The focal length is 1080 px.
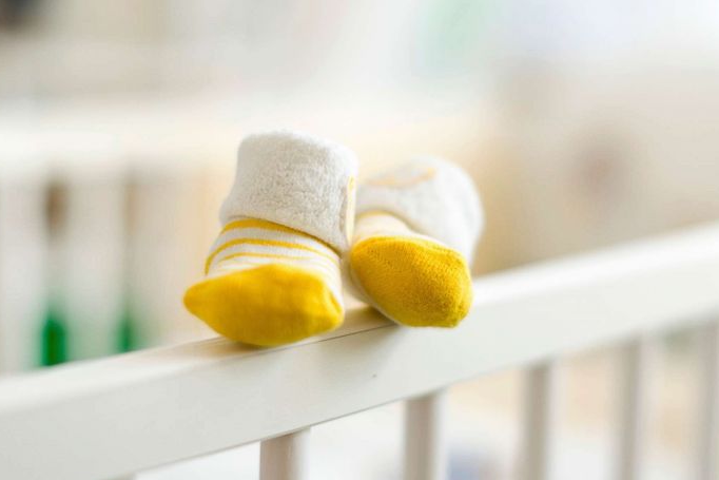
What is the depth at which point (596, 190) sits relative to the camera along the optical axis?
2050 millimetres

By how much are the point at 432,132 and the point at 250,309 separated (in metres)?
1.66

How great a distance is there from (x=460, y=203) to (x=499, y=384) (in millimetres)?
1263

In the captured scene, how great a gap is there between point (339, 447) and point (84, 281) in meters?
0.47

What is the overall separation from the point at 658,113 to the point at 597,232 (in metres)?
0.26

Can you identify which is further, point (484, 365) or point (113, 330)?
point (113, 330)

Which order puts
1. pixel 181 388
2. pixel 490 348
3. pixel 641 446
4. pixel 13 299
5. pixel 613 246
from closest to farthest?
1. pixel 181 388
2. pixel 490 348
3. pixel 641 446
4. pixel 13 299
5. pixel 613 246

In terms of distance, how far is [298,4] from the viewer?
207 cm

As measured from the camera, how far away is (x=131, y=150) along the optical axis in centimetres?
159

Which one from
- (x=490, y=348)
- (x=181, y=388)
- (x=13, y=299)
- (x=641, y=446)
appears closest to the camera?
(x=181, y=388)

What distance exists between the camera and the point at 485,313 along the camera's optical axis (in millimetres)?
562

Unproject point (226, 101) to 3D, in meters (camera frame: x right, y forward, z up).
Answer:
(-0.24, 1.92, 0.25)

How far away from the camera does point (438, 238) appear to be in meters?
0.52

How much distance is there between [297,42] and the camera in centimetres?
210

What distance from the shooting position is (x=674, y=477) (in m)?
1.48

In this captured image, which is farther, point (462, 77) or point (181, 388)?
point (462, 77)

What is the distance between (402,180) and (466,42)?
177cm

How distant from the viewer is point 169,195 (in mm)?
1691

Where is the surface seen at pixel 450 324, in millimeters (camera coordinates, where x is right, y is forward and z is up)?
(41, 484, -38)

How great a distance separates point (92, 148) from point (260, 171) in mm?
1132

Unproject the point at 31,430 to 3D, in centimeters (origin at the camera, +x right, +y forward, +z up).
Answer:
(-12, 39, -7)

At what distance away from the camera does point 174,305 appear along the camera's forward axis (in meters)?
1.69

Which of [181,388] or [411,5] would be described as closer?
[181,388]
